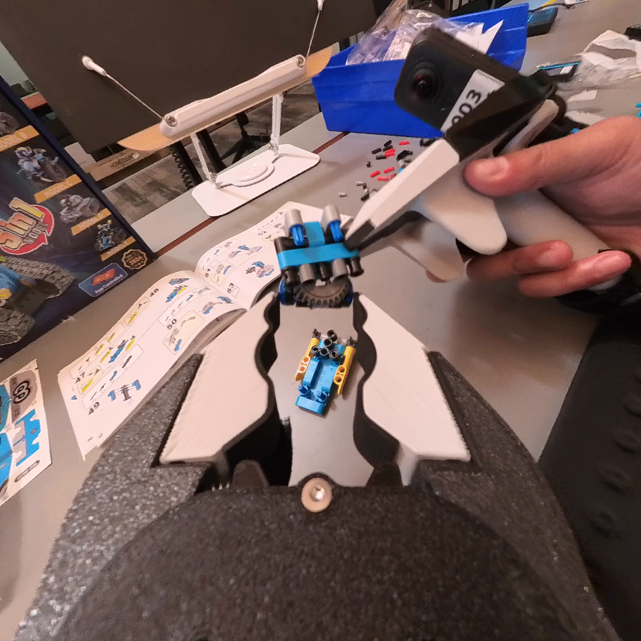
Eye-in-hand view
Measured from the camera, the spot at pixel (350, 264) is 12.9 centimetres away.
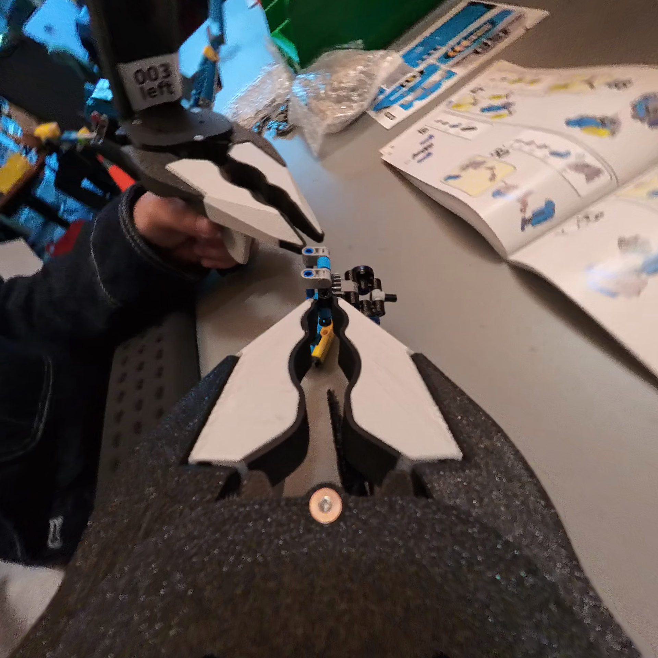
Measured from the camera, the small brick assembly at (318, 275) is 14.2 centimetres away.
